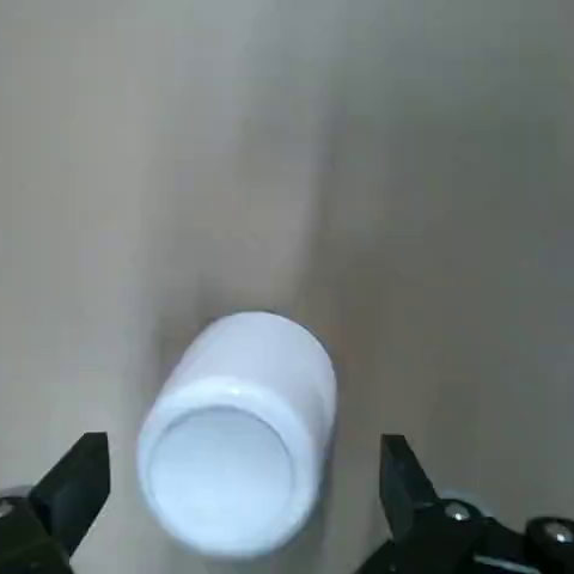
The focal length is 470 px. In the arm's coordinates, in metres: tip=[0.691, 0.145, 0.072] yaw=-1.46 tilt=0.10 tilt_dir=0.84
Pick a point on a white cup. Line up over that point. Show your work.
White cup: pixel (234, 439)
Spot straight below the gripper: (247, 444)
Error right in the picture ≈ -0.001 m
Error up in the picture ≈ 0.009 m
Picture right, in the arm's axes = (cos(yaw), sin(yaw)) = (cos(-1.46), sin(-1.46)) = (0.111, -0.994)
Picture up, in the arm's axes = (-sin(yaw), cos(yaw)) = (0.994, 0.111)
Move = error right × picture right + error up × picture up = -0.001 × (0.111, -0.994) + 0.009 × (0.994, 0.111) = (0.009, 0.002) m
Target = tip + move = (0.691, 0.145) + (0.009, 0.002) = (0.700, 0.147) m
Distance to move = √(0.009² + 0.002²) = 0.009 m
Lined up already (within 0.02 m)? 0.009 < 0.02, so yes
